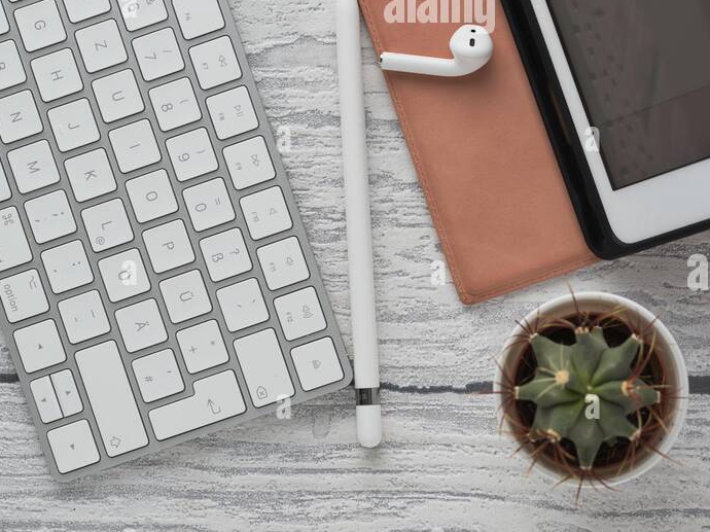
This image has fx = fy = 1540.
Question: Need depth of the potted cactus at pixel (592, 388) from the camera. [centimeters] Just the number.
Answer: 49.5

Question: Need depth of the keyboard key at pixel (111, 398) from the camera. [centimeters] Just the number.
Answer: 55.9

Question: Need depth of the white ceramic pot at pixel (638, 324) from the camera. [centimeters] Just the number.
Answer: 52.4

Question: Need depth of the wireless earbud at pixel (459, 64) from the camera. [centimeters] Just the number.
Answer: 55.5

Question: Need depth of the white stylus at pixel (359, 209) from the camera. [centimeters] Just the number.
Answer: 56.3

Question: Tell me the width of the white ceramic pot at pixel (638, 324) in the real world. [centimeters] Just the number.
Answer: 6.5

